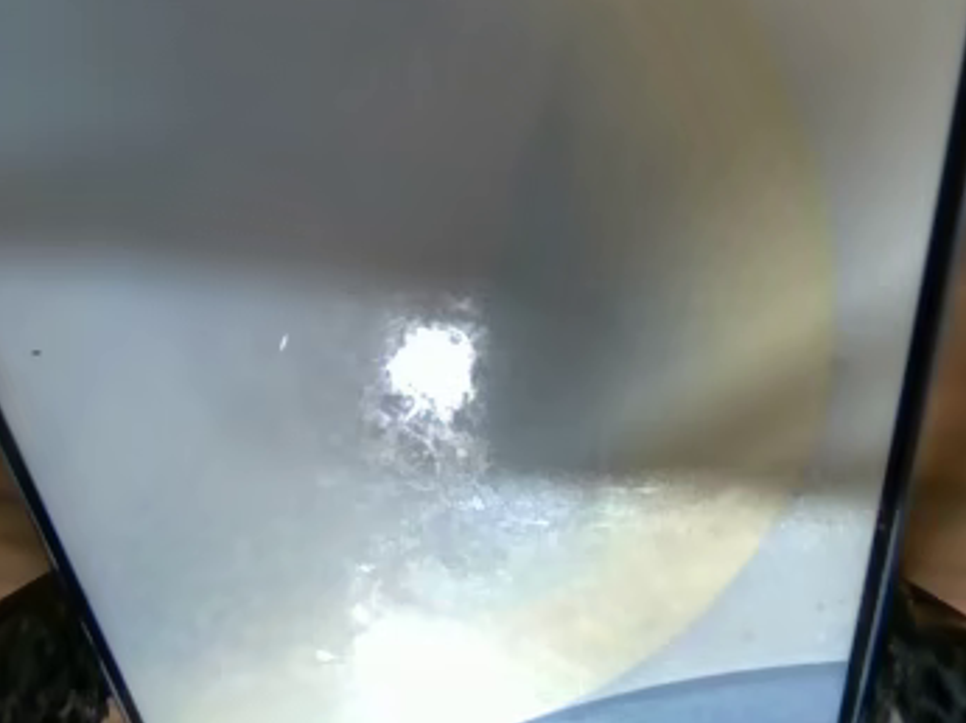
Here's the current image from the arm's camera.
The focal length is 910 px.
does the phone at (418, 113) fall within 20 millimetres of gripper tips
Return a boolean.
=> false
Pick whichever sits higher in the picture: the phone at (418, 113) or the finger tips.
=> the phone at (418, 113)
